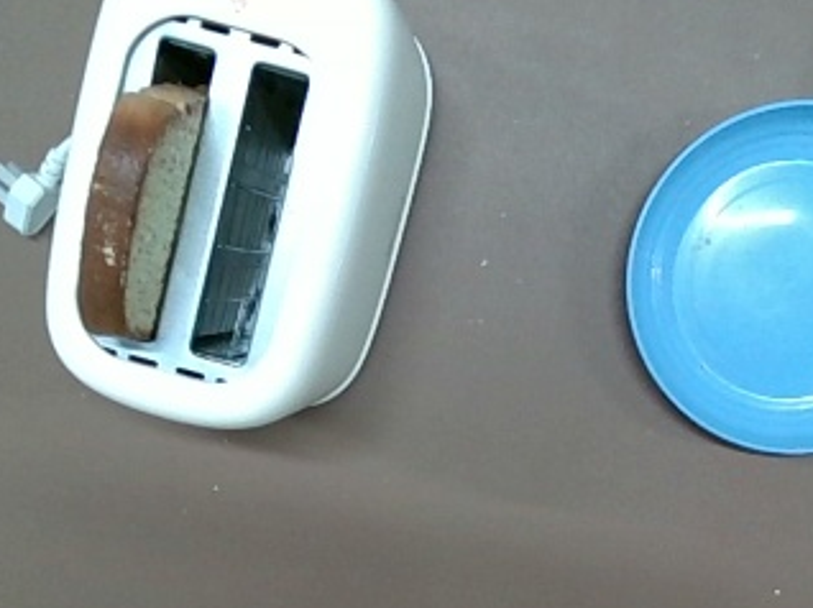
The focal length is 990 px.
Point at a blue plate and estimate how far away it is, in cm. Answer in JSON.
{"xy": [806, 251], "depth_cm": 56.9}
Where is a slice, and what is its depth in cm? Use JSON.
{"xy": [152, 136], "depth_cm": 38.0}
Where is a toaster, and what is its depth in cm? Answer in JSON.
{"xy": [244, 6], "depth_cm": 41.2}
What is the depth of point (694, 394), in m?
0.577
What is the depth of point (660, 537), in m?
0.609
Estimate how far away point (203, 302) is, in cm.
44.4
